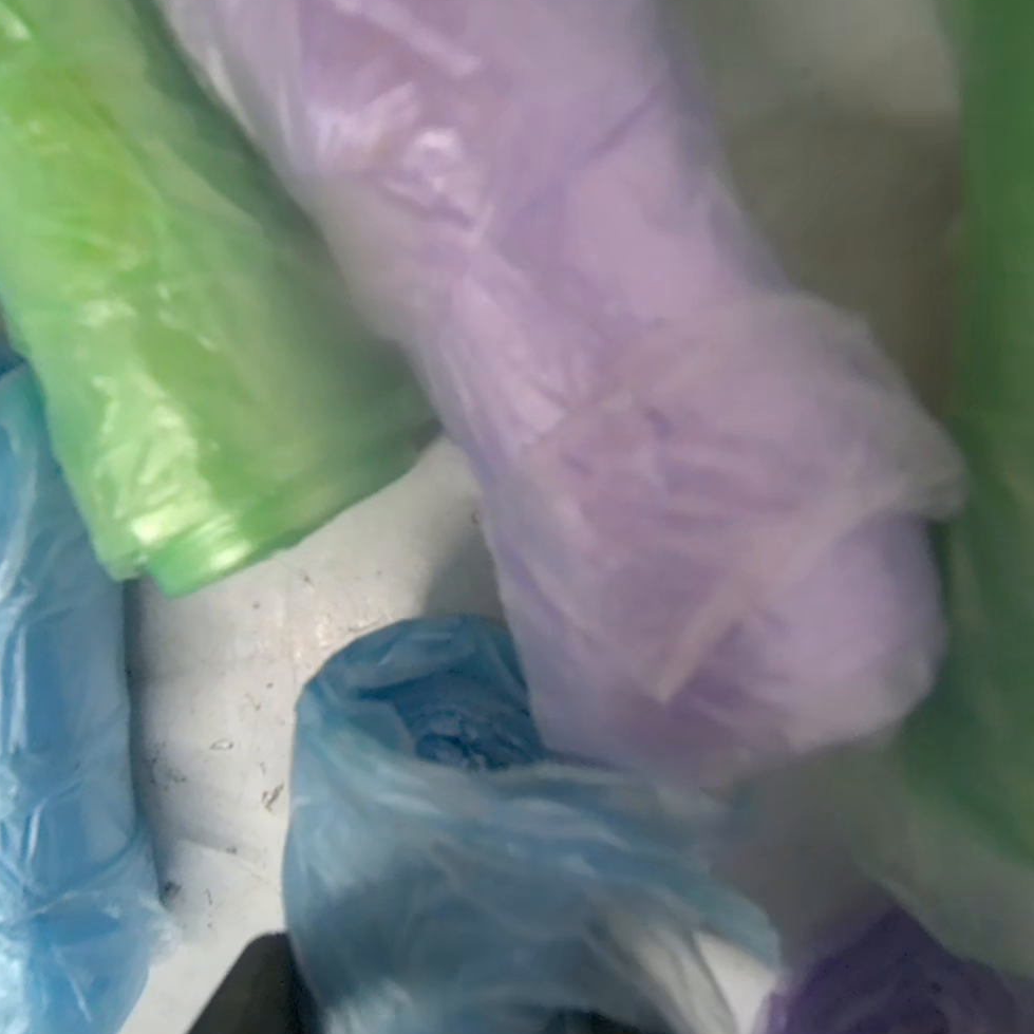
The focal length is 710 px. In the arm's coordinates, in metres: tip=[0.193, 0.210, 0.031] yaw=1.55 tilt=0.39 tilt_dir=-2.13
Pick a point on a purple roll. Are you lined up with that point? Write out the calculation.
Purple roll: at (712, 464)
Where the gripper would land: (442, 972)
Error right in the picture ≈ 0.027 m
Error up in the picture ≈ 0.068 m
Picture right, in the arm's axes = (cos(yaw), sin(yaw)) = (cos(1.55), sin(1.55)) = (0.021, 1.000)
Picture up, in the arm's axes = (-sin(yaw), cos(yaw)) = (-1.000, 0.021)
Move = error right * picture right + error up * picture up = 0.027 * (0.021, 1.000) + 0.068 * (-1.000, 0.021) = (-0.067, 0.028) m
Target = tip + move = (0.193, 0.210) + (-0.067, 0.028) = (0.126, 0.238) m
Distance to move = sqrt((-0.067)^2 + 0.028^2) = 0.073 m
Lined up (within 0.02 m)? 0.073 >= 0.02, so no
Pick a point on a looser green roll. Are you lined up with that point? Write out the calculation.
Looser green roll: at (233, 415)
Where the gripper would land: (442, 972)
Error right in the picture ≈ -0.016 m
Error up in the picture ≈ 0.069 m
Picture right, in the arm's axes = (cos(yaw), sin(yaw)) = (cos(1.55), sin(1.55)) = (0.021, 1.000)
Picture up, in the arm's axes = (-sin(yaw), cos(yaw)) = (-1.000, 0.021)
Move = error right * picture right + error up * picture up = -0.016 * (0.021, 1.000) + 0.069 * (-1.000, 0.021) = (-0.069, -0.015) m
Target = tip + move = (0.193, 0.210) + (-0.069, -0.015) = (0.124, 0.195) m
Distance to move = sqrt((-0.069)^2 + (-0.015)^2) = 0.071 m
Lined up (within 0.02 m)? 0.071 >= 0.02, so no
